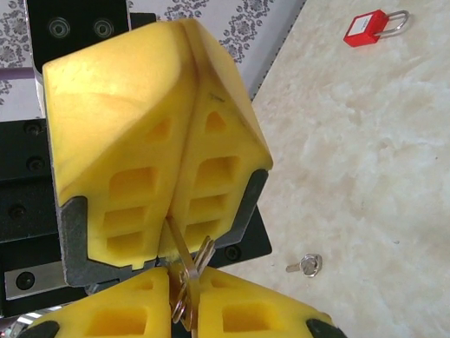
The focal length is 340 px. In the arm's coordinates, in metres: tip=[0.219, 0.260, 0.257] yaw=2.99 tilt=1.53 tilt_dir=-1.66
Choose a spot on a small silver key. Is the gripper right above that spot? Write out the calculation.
Small silver key: pixel (192, 273)
Where the gripper would land: (181, 283)
Error right in the picture: about 0.015 m
Error up in the picture: about -0.010 m, after correcting for the viewing angle (in raw pixels, the point is above the landing spot)
Picture right, in the arm's axes = (cos(yaw), sin(yaw)) = (cos(2.99), sin(2.99)) = (-0.989, 0.151)
Picture up, in the arm's axes = (-sin(yaw), cos(yaw)) = (-0.151, -0.989)
Move = error right * picture right + error up * picture up = 0.015 * (-0.989, 0.151) + (-0.010) * (-0.151, -0.989) = (-0.013, 0.012) m
Target = tip + move = (0.219, 0.260) + (-0.013, 0.012) = (0.206, 0.272) m
Distance to move = sqrt((-0.013)^2 + 0.012^2) = 0.018 m
Lined up (within 0.02 m)? 0.018 < 0.02, so yes
